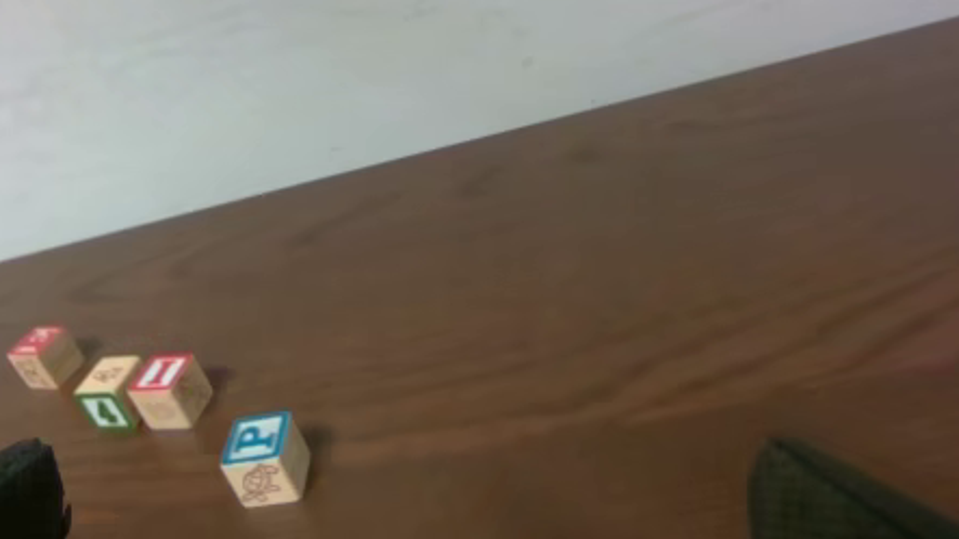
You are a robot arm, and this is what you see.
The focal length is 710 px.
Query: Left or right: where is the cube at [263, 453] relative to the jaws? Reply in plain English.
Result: With the gripper as reference, the cube at [263, 453] sits to the left.
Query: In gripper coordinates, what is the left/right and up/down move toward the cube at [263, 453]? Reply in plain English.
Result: In the gripper's frame, pointing the fingers straight at the cube at [263, 453] calls for a shift of 6.1 cm to the left and 15.1 cm down.
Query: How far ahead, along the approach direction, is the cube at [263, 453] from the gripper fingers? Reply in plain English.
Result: The remaining forward travel before the fingers are even with the cube at [263, 453] is 17.6 cm.
